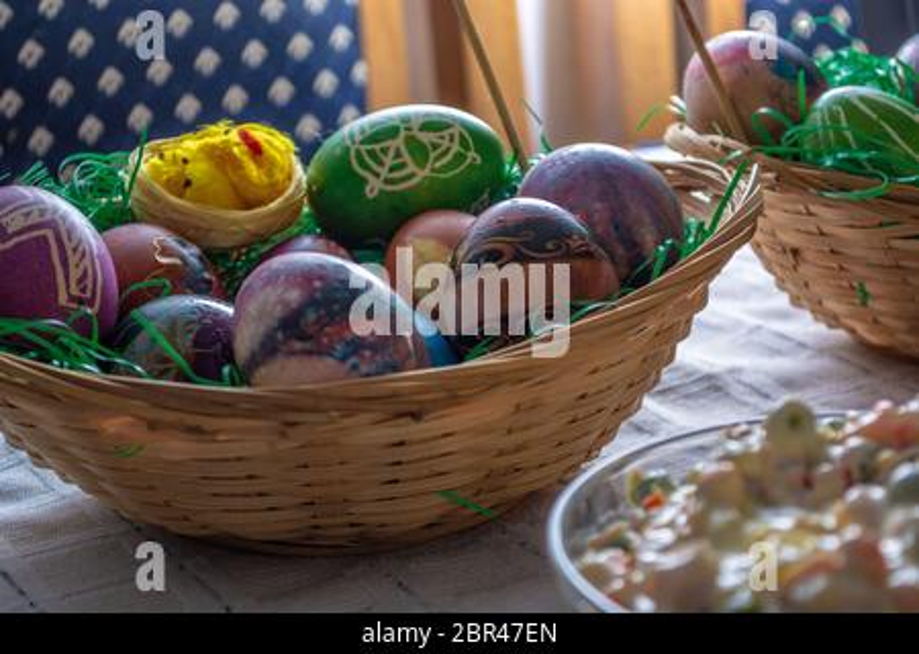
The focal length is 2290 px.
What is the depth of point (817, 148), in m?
0.737
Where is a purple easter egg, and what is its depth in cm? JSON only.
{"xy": [321, 323], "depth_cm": 59.7}
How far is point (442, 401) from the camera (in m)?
0.579
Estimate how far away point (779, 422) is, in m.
0.541
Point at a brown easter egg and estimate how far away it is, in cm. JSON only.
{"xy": [423, 248], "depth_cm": 68.1}
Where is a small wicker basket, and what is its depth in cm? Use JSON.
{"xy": [211, 217], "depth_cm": 71.8}
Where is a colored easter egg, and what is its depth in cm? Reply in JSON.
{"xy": [403, 170], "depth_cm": 71.5}
